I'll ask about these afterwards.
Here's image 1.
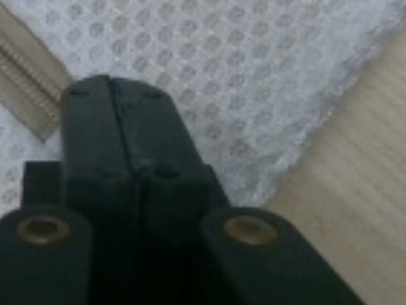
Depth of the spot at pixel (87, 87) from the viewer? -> Roughly 89 mm.
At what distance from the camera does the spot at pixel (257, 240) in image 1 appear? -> Roughly 72 mm.
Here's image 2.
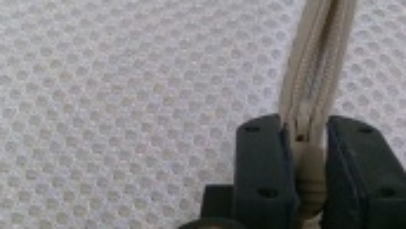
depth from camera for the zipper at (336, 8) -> Roughly 142 mm.
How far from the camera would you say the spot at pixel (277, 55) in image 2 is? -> Roughly 137 mm.
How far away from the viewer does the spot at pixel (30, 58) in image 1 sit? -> Roughly 110 mm.
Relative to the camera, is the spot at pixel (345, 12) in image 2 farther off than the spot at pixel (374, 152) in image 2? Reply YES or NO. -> YES.
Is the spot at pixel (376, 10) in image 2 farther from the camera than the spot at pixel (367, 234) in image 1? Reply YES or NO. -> YES.
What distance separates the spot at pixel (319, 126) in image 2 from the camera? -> Roughly 113 mm.
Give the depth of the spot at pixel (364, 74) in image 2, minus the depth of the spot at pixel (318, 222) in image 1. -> 20 mm.
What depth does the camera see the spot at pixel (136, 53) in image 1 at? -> Roughly 108 mm.
